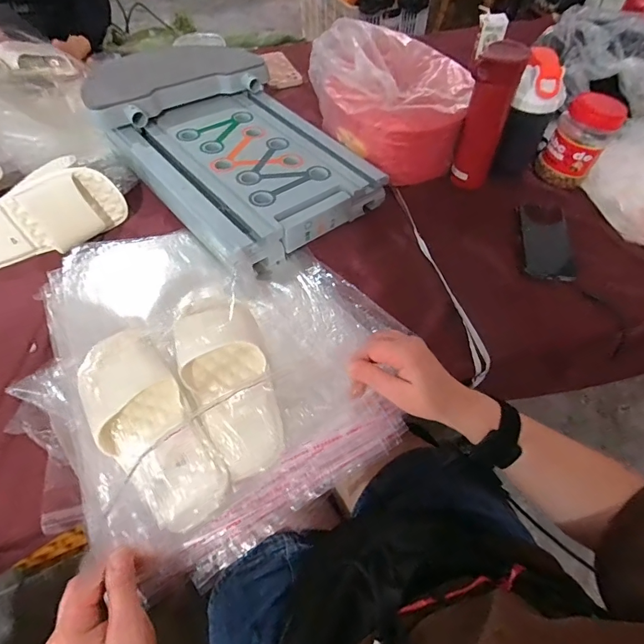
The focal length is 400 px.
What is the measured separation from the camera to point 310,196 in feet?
2.027

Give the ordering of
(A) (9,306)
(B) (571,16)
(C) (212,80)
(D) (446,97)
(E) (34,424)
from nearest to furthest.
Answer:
1. (E) (34,424)
2. (A) (9,306)
3. (D) (446,97)
4. (C) (212,80)
5. (B) (571,16)

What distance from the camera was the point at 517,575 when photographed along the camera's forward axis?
41.2cm

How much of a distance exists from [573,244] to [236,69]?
71.5cm

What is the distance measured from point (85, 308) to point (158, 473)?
0.263m

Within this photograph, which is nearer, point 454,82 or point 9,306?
point 9,306

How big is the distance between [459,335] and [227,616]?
45.3 cm

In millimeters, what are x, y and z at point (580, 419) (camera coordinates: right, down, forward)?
(872, 327, 1323)

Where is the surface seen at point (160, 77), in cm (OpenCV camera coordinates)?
(-29.0, -44.1, 72.2)

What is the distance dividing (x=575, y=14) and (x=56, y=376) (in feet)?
4.117

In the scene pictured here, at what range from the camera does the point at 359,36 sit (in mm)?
673

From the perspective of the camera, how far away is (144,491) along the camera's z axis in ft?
1.323

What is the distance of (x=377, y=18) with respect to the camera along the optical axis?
7.226ft

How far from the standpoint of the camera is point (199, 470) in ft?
1.323

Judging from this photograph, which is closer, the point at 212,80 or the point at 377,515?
the point at 377,515

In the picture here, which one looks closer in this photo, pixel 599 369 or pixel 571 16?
pixel 599 369

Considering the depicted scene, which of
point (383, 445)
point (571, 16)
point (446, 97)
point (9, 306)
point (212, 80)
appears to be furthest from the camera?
point (571, 16)

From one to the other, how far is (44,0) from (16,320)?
1038mm

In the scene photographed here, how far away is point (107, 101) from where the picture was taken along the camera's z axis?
692 millimetres

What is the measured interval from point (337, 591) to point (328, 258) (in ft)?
1.495

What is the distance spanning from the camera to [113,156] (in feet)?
2.550

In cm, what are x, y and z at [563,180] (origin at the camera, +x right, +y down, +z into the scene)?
(47.0, -27.5, 75.1)

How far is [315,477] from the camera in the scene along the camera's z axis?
1.433 feet
